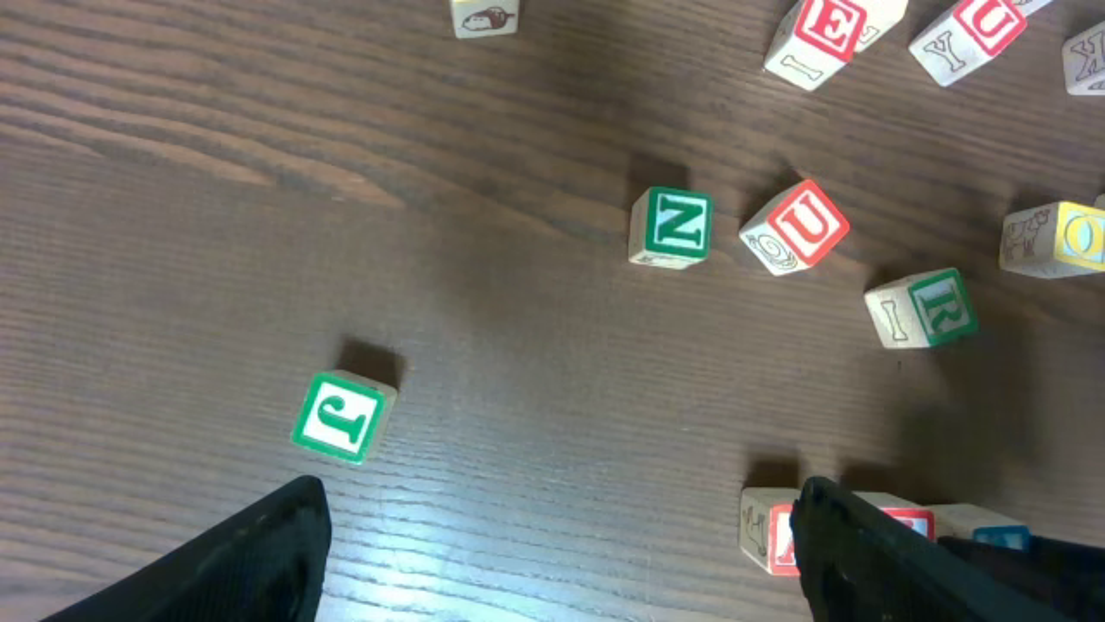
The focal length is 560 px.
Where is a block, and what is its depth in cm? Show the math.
Position in the image: (796, 230)
Endpoints: (770, 201), (821, 259)
Apparent size = √((821 − 770)² + (259 − 201)²) = 77 px
Real size ≈ 3.5 cm
Distance from the camera = focal length × real size ÷ apparent size = 560 × 3.5 ÷ 77 = 25.5 cm
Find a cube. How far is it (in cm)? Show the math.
Position in the image: (674, 213)
Endpoints: (630, 224), (711, 233)
Apparent size = √((711 − 630)² + (233 − 224)²) = 81 px
Real size ≈ 3.6 cm
Distance from the camera = focal length × real size ÷ apparent size = 560 × 3.6 ÷ 81 = 24.9 cm
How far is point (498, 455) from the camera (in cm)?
25.8
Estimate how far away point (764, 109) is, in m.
0.28
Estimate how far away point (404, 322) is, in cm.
25.8
